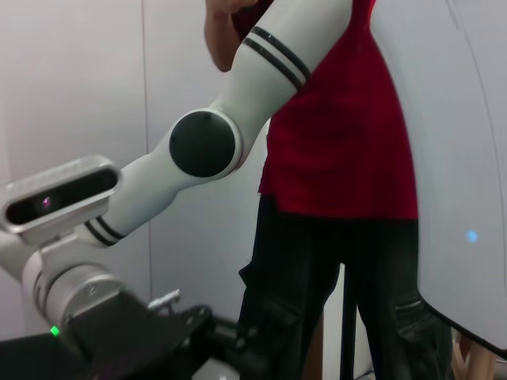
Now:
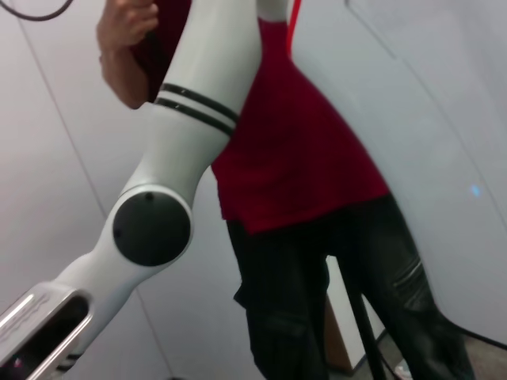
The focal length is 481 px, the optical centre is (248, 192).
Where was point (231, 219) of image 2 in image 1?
[266, 192]
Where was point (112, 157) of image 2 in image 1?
[178, 105]
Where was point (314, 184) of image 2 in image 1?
[352, 186]
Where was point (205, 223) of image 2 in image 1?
[238, 198]
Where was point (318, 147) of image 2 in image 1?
[369, 152]
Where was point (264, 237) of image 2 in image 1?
[288, 222]
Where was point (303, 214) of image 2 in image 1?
[332, 211]
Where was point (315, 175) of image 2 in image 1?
[357, 177]
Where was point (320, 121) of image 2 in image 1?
[380, 127]
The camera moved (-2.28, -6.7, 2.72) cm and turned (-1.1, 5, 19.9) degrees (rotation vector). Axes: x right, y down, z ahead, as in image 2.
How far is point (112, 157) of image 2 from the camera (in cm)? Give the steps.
Match in image 1: (178, 105)
Lens distortion: small
Corrected for the turn = (178, 105) rotated by (1.1, -5, -19.9) degrees = (107, 131)
Disparity in y = 131 - 157 = -26 px
Pixels from centre = 131 - 192 = -61 px
Depth = (focal length * move down - pixels from centre * move ahead) / disparity = (481 * (-6.7) - (-61) * 2.72) / (-26) = (-3222.7 - (-165.92)) / (-26) = -3056.78 / (-26) = 117.6 cm
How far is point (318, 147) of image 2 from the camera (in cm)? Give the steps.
Match in image 1: (369, 152)
Lens distortion: small
Corrected for the turn = (369, 152) rotated by (1.1, -5, -19.9) degrees = (304, 112)
Disparity in y = 112 - 147 = -35 px
Pixels from centre = 112 - 192 = -80 px
Depth = (focal length * move down - pixels from centre * move ahead) / disparity = (481 * (-6.7) - (-80) * 2.72) / (-35) = (-3222.7 - (-217.6)) / (-35) = -3005.1 / (-35) = 85.9 cm
